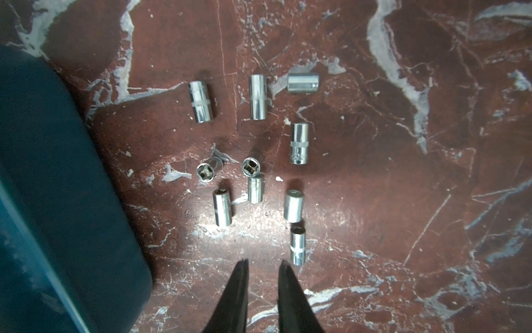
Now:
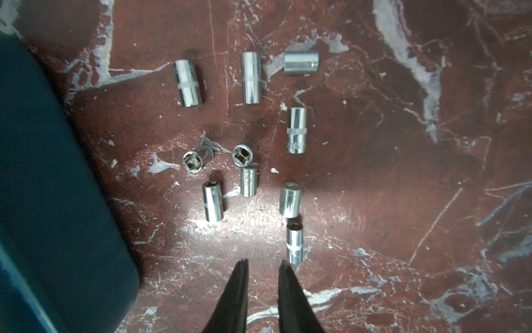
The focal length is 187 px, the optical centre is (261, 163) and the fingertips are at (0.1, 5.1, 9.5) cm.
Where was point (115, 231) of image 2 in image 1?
[130, 234]
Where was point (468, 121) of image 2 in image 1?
[455, 134]
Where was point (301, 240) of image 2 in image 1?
[303, 243]
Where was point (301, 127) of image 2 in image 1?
[303, 141]
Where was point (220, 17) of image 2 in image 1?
[229, 43]
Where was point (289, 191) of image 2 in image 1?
[293, 198]
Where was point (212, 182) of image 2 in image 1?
[221, 189]
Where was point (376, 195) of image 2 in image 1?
[372, 201]
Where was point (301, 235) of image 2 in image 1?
[303, 238]
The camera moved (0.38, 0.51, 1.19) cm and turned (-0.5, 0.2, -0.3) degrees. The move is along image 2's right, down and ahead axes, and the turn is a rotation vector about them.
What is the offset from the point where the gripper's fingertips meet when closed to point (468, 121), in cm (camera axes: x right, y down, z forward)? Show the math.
Same point in image 1: (455, 134)
Lens distortion: small
Without the rotation = (455, 134) rotated by (0.5, -0.2, 0.3) degrees = (454, 133)
Disparity in x = 454 - 468 = -14 px
Pixels from centre = 454 - 261 = 193 px
Depth = (focal length × move right - pixels from centre × move ahead) / disparity = (187 × 0.38 - 193 × 1.19) / (-14) = (71.06 - 229.67) / (-14) = -158.61 / (-14) = 11.3 cm
Right of the camera ≈ 12.6 cm
Down from the camera ≈ -2.4 cm
Offset = (right, down, depth) - fingertips = (12.6, -2.4, 11.3) - (0.1, 5.1, 9.5) = (12.5, -7.5, 1.8) cm
Between the fingers? no
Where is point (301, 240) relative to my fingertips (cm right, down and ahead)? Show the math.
Same point in image 1: (303, 243)
Lens distortion: small
Without the rotation = (303, 243) rotated by (0.5, -0.2, 0.3) degrees = (302, 241)
Disparity in x = 302 - 301 = 1 px, too small to triangulate
Depth ≈ 13.2 cm
Right of the camera ≈ 2.8 cm
Down from the camera ≈ 5.1 cm
Offset = (right, down, depth) - fingertips = (2.8, 5.1, 13.2) - (0.1, 5.1, 9.5) = (2.7, 0.0, 3.7) cm
Between the fingers? no
